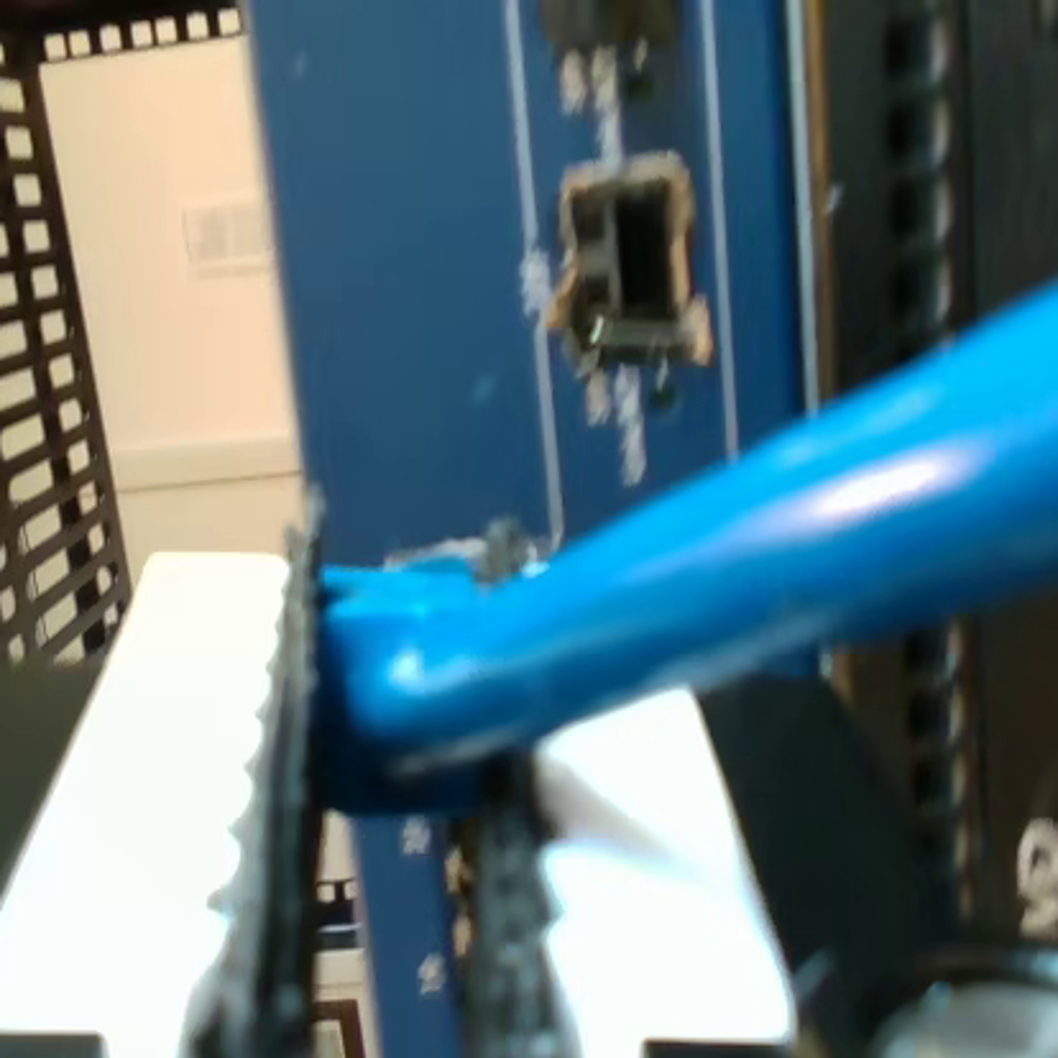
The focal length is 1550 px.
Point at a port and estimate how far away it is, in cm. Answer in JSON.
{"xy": [624, 307], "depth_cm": 13.1}
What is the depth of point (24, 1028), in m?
0.064
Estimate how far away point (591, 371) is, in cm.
13.3
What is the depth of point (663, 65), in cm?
12.5
